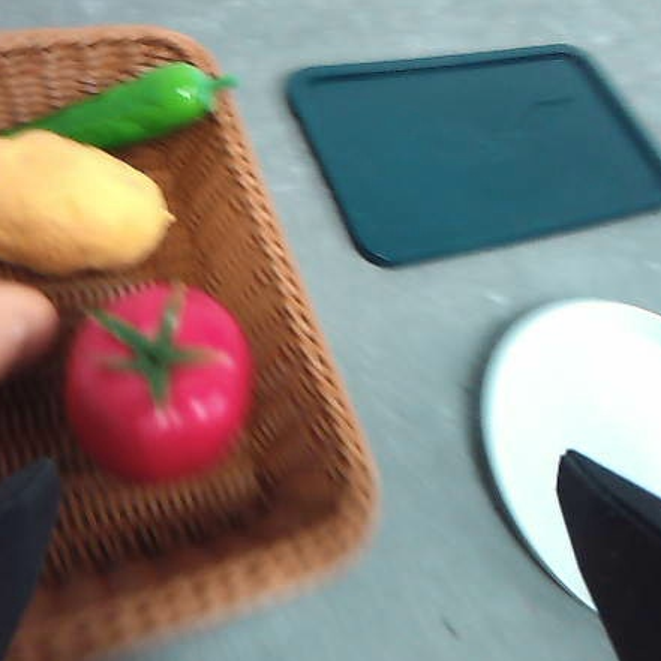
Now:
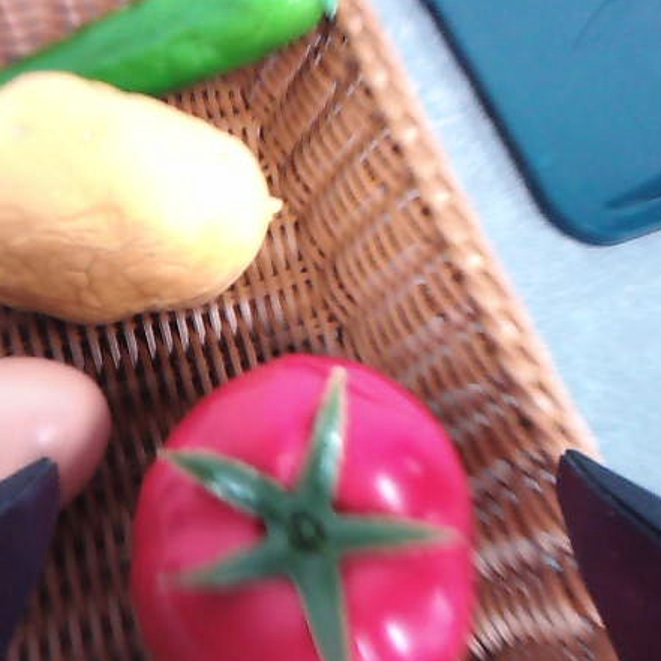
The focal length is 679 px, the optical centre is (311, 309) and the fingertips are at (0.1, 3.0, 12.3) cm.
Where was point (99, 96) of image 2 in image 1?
[71, 145]
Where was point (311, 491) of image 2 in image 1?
[159, 339]
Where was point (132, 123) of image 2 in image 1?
[88, 159]
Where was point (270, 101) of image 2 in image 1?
[181, 163]
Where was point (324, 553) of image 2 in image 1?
[163, 366]
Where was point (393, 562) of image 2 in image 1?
[198, 374]
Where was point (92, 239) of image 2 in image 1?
[58, 218]
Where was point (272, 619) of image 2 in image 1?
[133, 391]
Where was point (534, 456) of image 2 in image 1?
[296, 353]
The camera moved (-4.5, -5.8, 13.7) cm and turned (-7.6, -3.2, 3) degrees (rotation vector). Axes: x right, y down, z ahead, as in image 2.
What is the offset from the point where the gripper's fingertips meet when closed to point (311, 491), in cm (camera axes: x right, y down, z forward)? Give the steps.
In image 1: (159, 339)
Lens distortion: small
With the camera's turn undone = (159, 339) rotated by (7.6, 3.2, -3) degrees = (198, 256)
Parallax in y = 256 - 491 = -235 px
Pixels from centre = 256 - 309 = -53 px
Depth = (focal length * move down - pixels from centre * move ahead) / parallax = (679 * (-5.8) - (-53) * 13.7) / (-235) = (-3938.2 - (-726.1)) / (-235) = -3212.1 / (-235) = 13.7 cm
Right of the camera = (x - centre x) * depth / focal length = (311 - 311) * 13.7 / 679 = 0.0 cm
Down from the camera = (y - centre y) * depth / focal length = (491 - 309) * 13.7 / 679 = 3.7 cm
Offset = (right, down, depth) - fingertips = (0.0, 3.7, 13.7) - (0.1, 3.0, 12.3) = (-0.1, 0.7, 1.4) cm
Between the fingers? maybe
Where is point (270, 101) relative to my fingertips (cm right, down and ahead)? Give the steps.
In image 1: (181, 163)
Lens distortion: small
With the camera's turn undone = (181, 163) rotated by (7.6, 3.2, -3) degrees = (206, 74)
Parallax in x = 206 - 270 = -64 px
Pixels from centre = 206 - 311 = -105 px
Depth = (focal length * move right - pixels from centre * move ahead) / parallax = (679 * (-4.5) - (-105) * 13.7) / (-64) = (-3055.5 - (-1438.5)) / (-64) = -1617 / (-64) = 25.3 cm
Right of the camera = (x - centre x) * depth / focal length = (270 - 311) * 25.3 / 679 = -1.5 cm
Down from the camera = (y - centre y) * depth / focal length = (101 - 309) * 25.3 / 679 = -7.8 cm
Offset = (right, down, depth) - fingertips = (-1.5, -7.8, 25.3) - (0.1, 3.0, 12.3) = (-1.6, -10.8, 13.0) cm
Between the fingers? no
